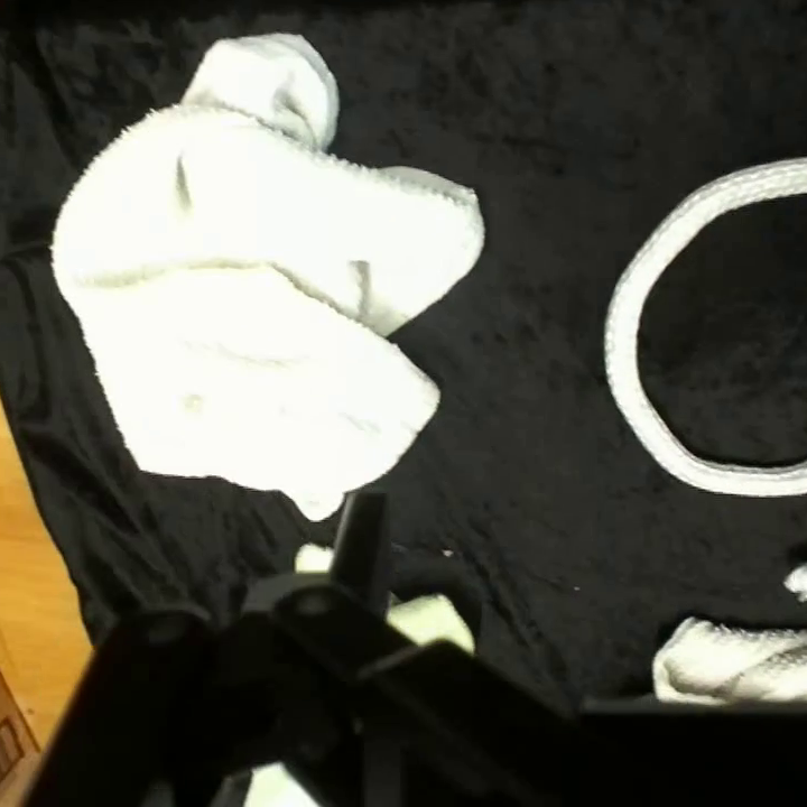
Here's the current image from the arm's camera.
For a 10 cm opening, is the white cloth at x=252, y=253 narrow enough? Nope.
